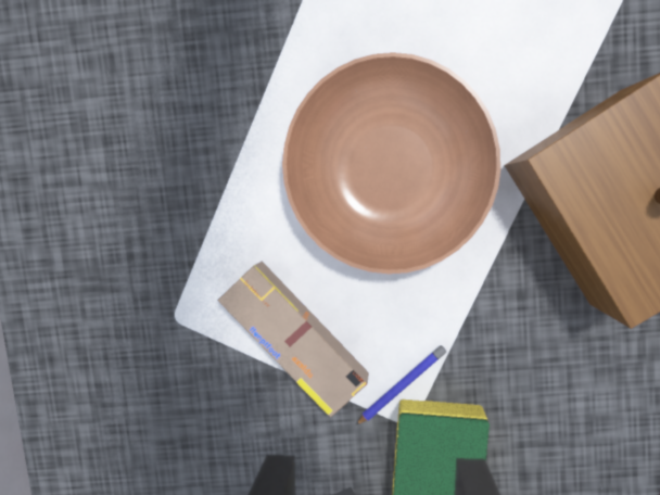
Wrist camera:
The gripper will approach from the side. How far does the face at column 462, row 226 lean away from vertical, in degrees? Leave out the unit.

33

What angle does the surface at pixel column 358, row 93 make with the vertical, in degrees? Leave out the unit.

48

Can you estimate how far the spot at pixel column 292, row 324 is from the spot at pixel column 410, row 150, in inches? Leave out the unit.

6.5

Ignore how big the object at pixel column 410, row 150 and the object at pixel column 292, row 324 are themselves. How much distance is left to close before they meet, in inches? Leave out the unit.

2.0

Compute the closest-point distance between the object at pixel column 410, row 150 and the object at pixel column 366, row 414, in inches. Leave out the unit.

3.1

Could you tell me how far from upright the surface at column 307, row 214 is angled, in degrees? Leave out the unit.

30

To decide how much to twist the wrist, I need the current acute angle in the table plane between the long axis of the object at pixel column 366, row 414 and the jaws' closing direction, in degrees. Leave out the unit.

44

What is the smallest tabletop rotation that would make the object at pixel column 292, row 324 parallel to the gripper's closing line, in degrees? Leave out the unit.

46

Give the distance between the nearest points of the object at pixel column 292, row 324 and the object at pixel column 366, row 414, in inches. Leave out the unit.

0.8

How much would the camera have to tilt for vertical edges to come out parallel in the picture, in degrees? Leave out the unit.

81

